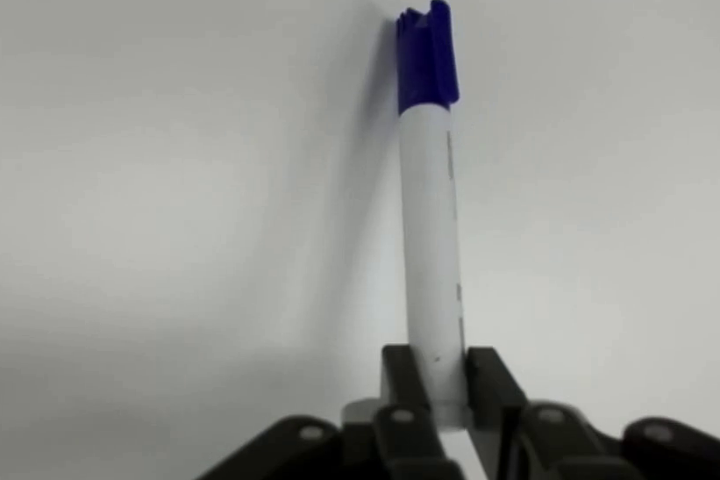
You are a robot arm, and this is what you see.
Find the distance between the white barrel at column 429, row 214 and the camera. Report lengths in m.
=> Roughly 0.175 m from the viewpoint.
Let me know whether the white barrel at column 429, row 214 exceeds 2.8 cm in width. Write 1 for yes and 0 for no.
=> 0
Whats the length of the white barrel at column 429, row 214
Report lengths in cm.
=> Around 9.0 cm, longest side.
